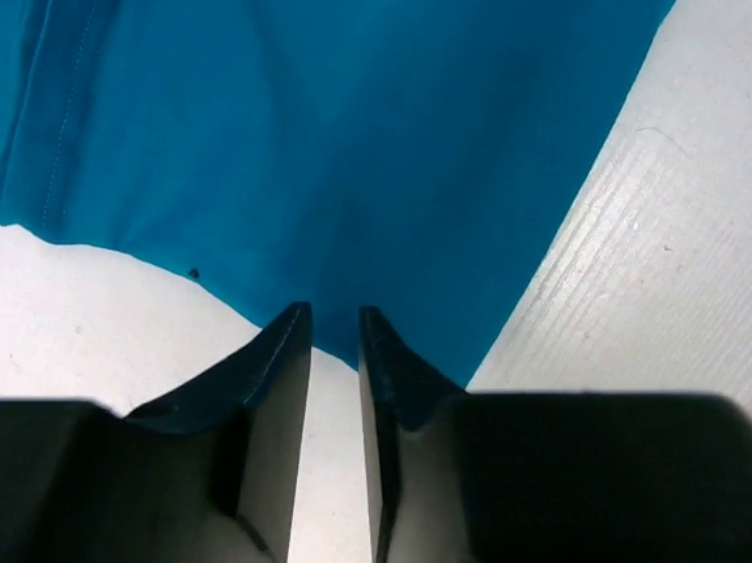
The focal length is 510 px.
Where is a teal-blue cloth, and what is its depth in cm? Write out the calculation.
Pixel: (341, 124)
Opposite edges: (1, 159), (593, 159)
Apparent span = 593 - 1 = 592 px
Real span ≈ 20.7 cm
Distance = focal length × real span / apparent span = 510 × 20.7 / 592 = 17.8 cm
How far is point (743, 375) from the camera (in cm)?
18.4
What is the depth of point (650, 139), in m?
0.166
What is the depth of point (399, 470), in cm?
6.4
